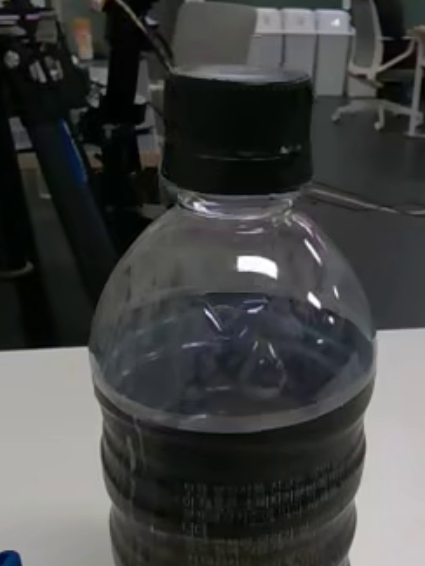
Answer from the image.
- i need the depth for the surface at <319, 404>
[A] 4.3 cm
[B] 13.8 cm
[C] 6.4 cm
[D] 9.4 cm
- B
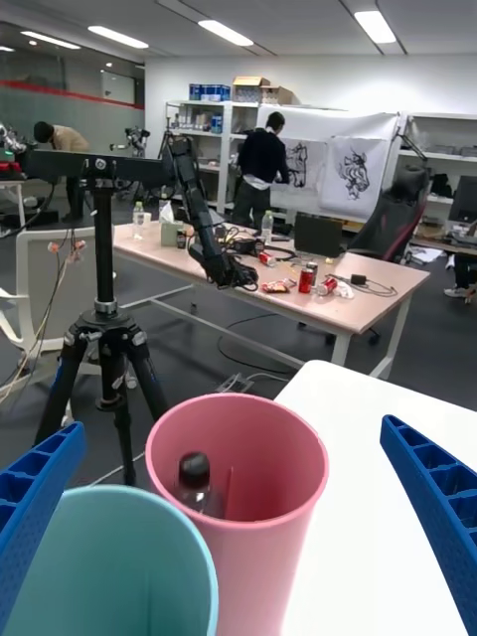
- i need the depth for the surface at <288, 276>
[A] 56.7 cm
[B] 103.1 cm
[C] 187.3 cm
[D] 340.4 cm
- C
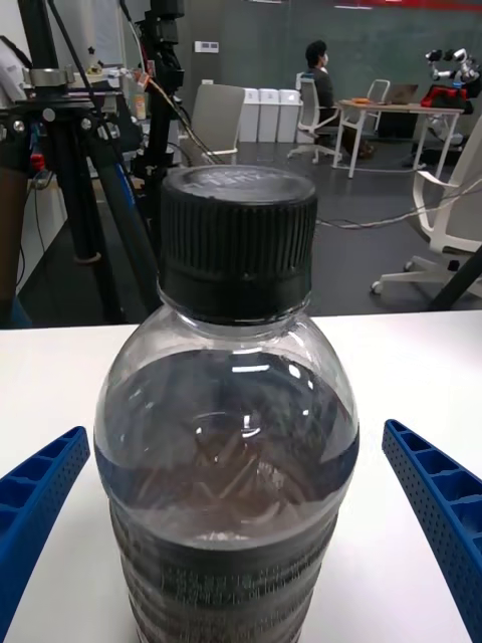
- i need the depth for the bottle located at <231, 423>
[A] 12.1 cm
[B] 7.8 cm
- B
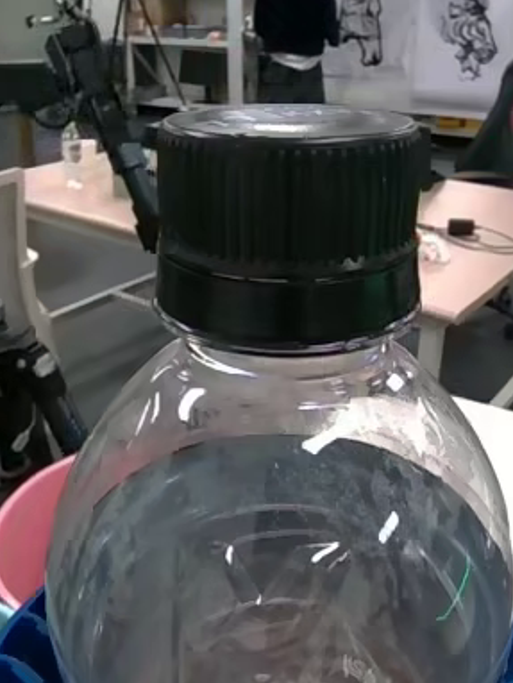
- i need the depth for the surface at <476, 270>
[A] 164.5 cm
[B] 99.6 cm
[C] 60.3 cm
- A
